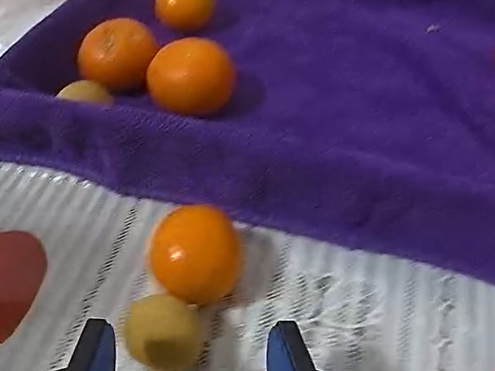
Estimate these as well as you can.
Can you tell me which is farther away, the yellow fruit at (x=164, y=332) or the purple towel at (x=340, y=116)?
purple towel
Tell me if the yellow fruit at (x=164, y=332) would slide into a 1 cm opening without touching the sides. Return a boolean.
False
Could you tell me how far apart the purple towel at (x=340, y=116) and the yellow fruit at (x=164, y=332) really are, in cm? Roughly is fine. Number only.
13
